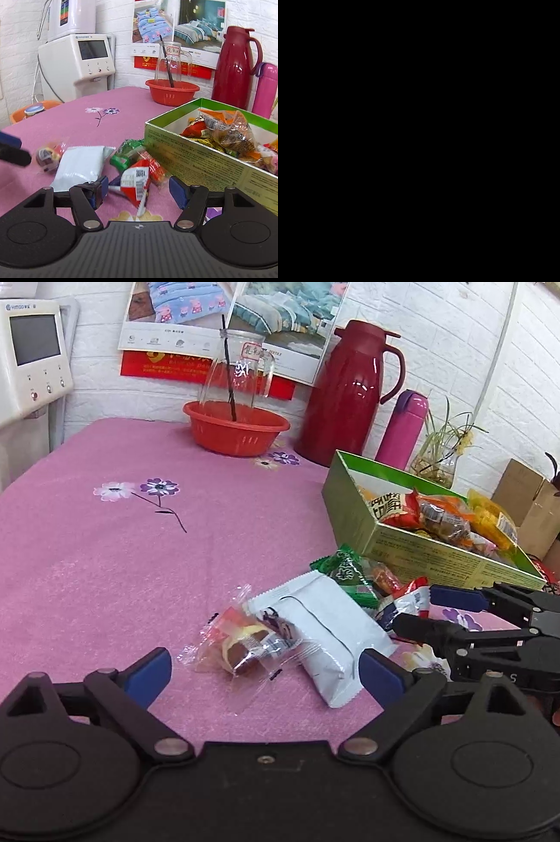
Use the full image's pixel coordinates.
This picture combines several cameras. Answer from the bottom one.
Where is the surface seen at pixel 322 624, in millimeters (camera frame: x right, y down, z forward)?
(28, 41, 206)

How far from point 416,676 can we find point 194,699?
0.432 ft

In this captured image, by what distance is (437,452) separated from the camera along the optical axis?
60.1 centimetres

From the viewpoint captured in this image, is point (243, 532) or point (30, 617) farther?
point (243, 532)

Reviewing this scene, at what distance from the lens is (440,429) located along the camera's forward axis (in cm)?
68.0

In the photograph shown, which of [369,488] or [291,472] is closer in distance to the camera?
[369,488]

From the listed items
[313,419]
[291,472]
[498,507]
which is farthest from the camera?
[313,419]

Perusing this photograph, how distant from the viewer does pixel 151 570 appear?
248 mm

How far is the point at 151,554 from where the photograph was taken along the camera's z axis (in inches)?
10.32

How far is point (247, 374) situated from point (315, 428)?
16.7cm

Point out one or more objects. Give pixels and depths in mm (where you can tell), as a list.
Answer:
- clear-wrapped sweet (246, 646)
- white packet (317, 633): 199 mm
- pink tablecloth (86, 558): 237 mm

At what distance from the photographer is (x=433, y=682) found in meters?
0.08

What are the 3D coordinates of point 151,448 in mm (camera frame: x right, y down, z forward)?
(-200, -182, 455)

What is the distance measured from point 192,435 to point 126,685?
48.9cm

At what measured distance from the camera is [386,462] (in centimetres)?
57.2

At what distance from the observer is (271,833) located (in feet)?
0.12

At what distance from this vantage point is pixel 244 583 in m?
0.27

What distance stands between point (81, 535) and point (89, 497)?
75mm
